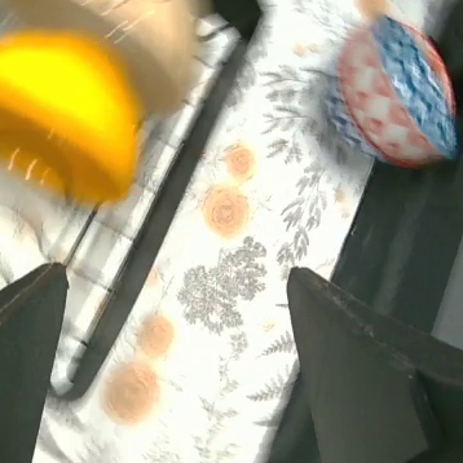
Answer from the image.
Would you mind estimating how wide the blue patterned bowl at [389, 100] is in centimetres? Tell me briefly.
Best guess: 9.0 cm.
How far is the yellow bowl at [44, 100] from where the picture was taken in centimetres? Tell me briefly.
Its depth is about 22.8 cm.
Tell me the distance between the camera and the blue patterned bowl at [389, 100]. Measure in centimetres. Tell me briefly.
35.7 cm.
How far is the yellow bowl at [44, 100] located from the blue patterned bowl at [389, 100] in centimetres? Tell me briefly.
Straight line: 24.8 cm.
